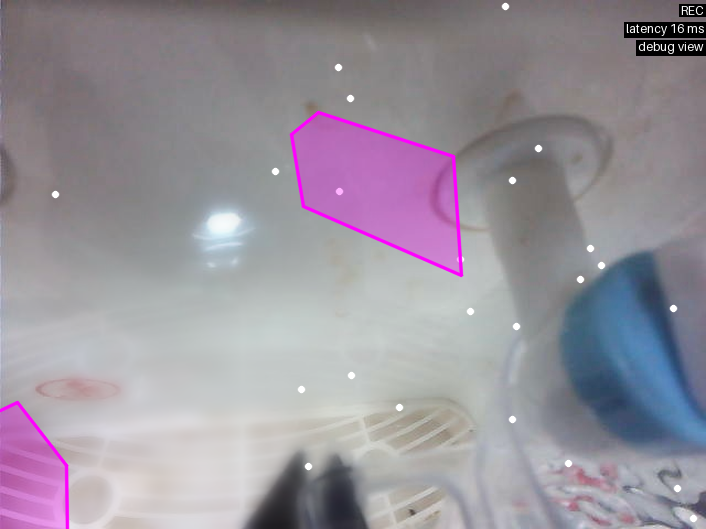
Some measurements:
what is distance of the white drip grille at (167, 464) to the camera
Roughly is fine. 0.22 m
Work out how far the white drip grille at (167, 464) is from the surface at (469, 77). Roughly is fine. 0.21 m
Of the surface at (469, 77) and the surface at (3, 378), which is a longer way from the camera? the surface at (3, 378)
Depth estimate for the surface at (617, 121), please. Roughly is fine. 0.09 m
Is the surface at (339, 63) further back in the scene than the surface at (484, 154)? nope
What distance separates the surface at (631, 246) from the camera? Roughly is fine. 0.13 m
